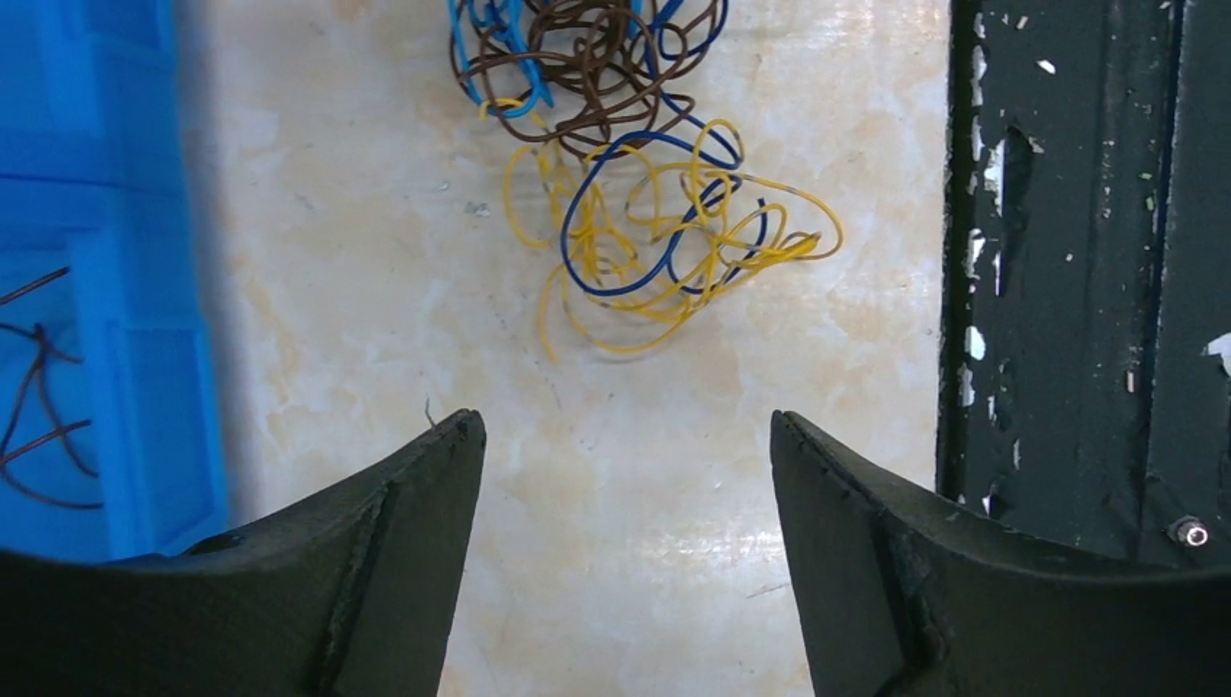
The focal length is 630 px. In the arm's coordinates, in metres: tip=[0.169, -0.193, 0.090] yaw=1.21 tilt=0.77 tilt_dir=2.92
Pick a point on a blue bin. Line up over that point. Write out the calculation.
Blue bin: pixel (92, 170)
Going straight down, the gripper lands at: (654, 376)
Offset right in the picture ≈ -0.154 m
Offset up in the picture ≈ 0.065 m
Picture right, in the arm's axes = (cos(yaw), sin(yaw)) = (cos(1.21), sin(1.21)) = (0.353, 0.936)
Picture up, in the arm's axes = (-sin(yaw), cos(yaw)) = (-0.936, 0.353)
Move = offset right × picture right + offset up × picture up = -0.154 × (0.353, 0.936) + 0.065 × (-0.936, 0.353) = (-0.115, -0.121) m
Target = tip + move = (0.169, -0.193) + (-0.115, -0.121) = (0.054, -0.314) m
Distance to move = √((-0.115)² + (-0.121)²) = 0.167 m
Lined up before moving (within 0.02 m)? 0.167 ≥ 0.02, so no
